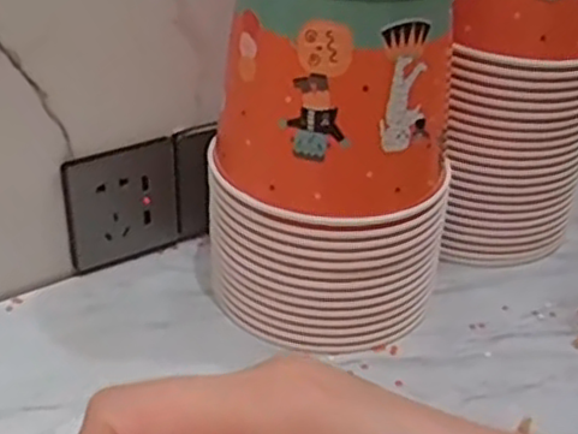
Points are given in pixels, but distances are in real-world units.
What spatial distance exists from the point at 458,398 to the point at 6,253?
12.61 inches

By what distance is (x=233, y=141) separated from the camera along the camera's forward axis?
0.516 metres

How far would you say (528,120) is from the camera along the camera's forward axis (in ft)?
1.909

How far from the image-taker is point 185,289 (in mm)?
608

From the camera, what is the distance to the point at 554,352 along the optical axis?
0.565m

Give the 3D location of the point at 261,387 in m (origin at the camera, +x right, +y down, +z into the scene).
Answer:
(-0.007, 0.043, 0.205)

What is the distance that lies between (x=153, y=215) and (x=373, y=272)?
187 millimetres

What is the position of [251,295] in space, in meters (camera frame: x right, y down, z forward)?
(-0.025, 0.053, 0.556)

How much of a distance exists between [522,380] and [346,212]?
16.8 cm

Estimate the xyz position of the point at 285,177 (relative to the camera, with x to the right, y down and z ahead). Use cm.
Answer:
(-0.2, -2.4, 49.5)

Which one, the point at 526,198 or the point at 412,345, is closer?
the point at 412,345

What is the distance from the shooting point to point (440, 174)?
1.742 ft

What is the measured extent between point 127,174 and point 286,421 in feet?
1.391

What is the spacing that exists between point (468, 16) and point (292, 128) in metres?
0.165

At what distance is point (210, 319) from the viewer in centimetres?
58.0

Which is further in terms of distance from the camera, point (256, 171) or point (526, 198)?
point (526, 198)

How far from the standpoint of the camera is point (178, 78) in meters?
0.593

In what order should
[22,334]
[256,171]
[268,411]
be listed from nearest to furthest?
[268,411]
[256,171]
[22,334]

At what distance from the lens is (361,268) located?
1.737 ft

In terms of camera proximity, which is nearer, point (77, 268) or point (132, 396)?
point (132, 396)

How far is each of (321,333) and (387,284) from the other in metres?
0.055

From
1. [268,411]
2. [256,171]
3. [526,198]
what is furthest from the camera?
[526,198]

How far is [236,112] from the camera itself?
0.509 m
